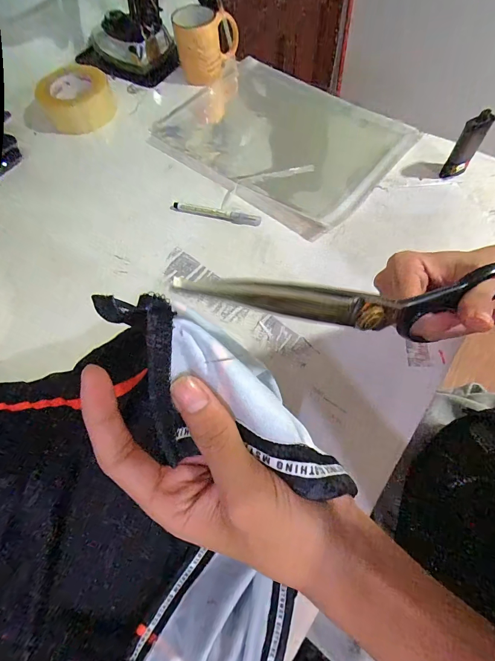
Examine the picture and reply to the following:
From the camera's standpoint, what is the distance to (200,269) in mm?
483

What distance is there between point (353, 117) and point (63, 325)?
56.3 centimetres

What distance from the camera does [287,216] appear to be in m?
0.504

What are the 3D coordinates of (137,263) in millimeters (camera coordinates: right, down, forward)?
(-159, -98, 497)

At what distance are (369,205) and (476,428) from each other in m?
0.325

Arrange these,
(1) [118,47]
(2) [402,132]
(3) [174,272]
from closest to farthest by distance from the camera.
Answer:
(3) [174,272] < (2) [402,132] < (1) [118,47]

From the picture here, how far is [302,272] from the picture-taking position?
480 millimetres

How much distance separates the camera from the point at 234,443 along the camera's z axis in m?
0.145

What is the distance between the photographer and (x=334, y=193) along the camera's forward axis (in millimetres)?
509

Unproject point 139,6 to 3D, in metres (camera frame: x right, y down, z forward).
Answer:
(-0.187, -0.562, 0.593)

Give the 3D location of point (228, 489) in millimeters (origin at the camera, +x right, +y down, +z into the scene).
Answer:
(-8, 66, 141)

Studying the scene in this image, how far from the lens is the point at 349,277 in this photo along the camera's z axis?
1.539 feet

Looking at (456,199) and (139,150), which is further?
(139,150)

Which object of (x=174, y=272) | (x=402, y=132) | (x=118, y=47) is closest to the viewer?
(x=174, y=272)

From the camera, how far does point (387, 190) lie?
20.45 inches

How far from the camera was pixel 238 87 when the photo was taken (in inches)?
27.39

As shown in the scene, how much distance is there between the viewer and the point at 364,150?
584 mm

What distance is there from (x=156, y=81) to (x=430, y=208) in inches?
23.16

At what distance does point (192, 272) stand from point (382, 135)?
39.4 cm

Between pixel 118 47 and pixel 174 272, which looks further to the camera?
pixel 118 47

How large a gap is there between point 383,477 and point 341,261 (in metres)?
0.275

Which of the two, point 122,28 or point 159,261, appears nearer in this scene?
point 159,261

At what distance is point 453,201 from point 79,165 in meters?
0.611
